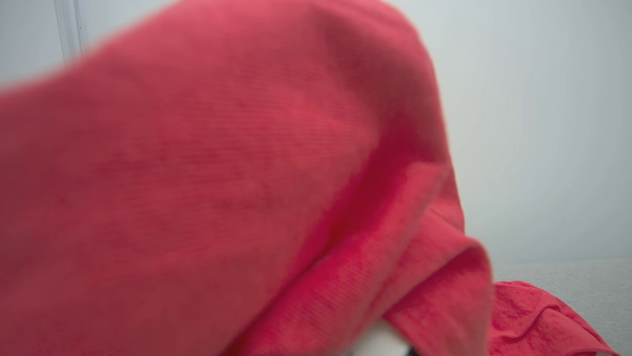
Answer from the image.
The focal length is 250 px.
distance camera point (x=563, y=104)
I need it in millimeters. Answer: 740 mm
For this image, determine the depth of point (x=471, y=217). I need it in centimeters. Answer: 83.6 cm
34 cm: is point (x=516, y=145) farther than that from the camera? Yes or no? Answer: yes
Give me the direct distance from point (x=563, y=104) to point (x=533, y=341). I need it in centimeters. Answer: 83.9 cm
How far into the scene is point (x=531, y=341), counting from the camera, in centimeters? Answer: 26.2 cm
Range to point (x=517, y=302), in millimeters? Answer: 294 mm
